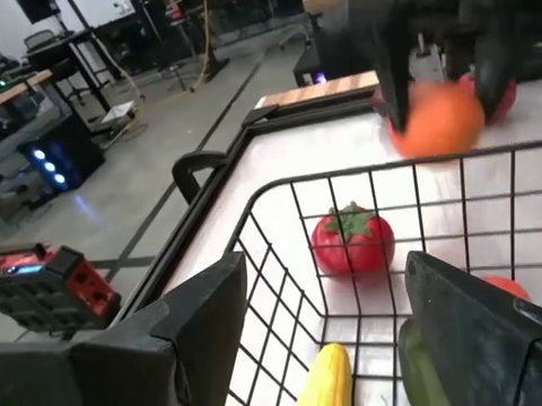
- the orange at [445, 118] height off gripper centerline, wrist view: 2.5 cm up
- forward reach from fingertips to the red tomato at [365, 227]: 17.3 cm
- remaining stroke from fingertips to the orange at [445, 118]: 17.1 cm
- end effector lateral offset to the orange at [445, 118]: 9.9 cm to the right
